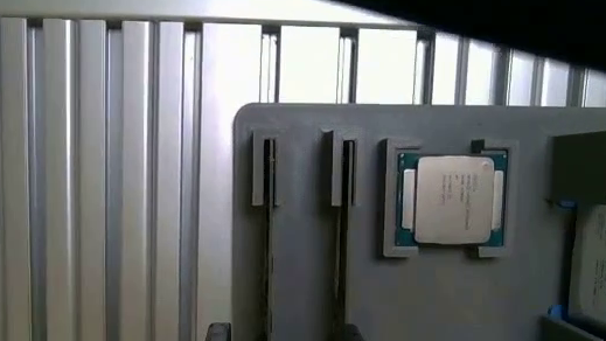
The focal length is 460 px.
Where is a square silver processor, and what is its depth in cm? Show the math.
Pixel: (454, 194)
Edge pixels: (453, 244), (455, 156)
Span in pixels = sqrt((455 - 453)^2 + (244 - 156)^2) = 88 px
True span: about 4.3 cm
Distance = focal length * true span / span in pixels = 460 * 4.3 / 88 = 22.5 cm
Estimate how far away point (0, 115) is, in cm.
23.9
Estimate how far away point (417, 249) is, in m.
0.224
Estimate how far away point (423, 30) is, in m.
0.237
